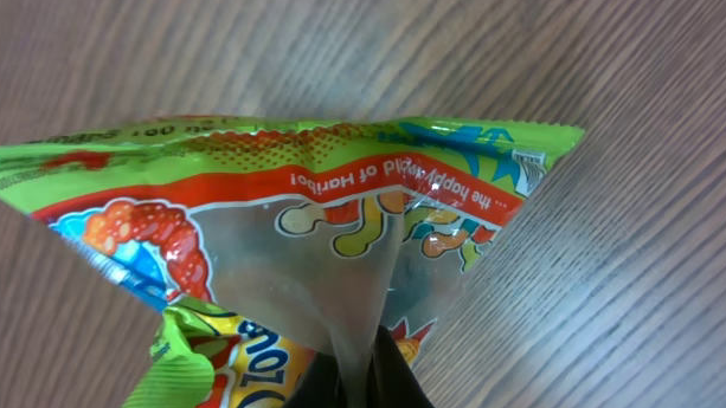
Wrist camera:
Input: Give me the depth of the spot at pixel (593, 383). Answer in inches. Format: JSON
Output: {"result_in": 8.4}
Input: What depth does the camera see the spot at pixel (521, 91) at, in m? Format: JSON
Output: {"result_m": 0.181}
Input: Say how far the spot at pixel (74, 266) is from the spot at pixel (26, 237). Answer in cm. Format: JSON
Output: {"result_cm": 3.4}
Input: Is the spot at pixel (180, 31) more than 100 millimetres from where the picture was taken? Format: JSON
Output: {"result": true}
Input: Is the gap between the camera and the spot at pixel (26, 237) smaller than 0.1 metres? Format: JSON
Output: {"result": false}
